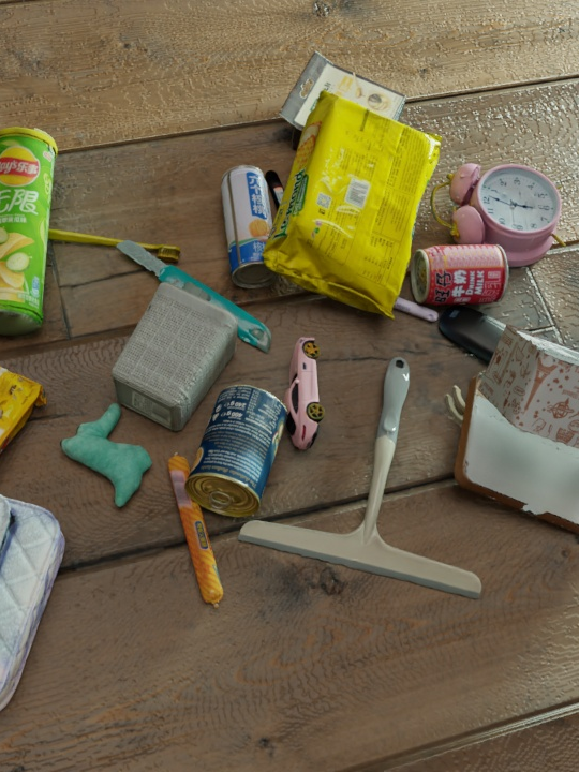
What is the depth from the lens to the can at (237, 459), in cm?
97.0
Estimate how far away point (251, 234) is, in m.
1.080
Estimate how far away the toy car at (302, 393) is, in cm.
102.3
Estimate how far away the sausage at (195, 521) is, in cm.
96.4
